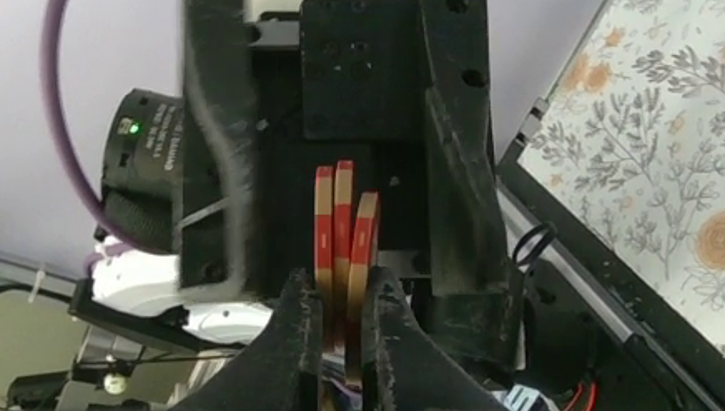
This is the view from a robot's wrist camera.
what depth is point 614,390 at
Measure in mm.
About 497 mm.
For my depth test, please say which of point 602,44 and point 637,403 is the farther object.
Point 602,44.
Work out whether point 448,25 or point 577,7 is the more distant one.
Point 577,7.
350 mm: is point 503,325 farther than that from the camera?
Yes.
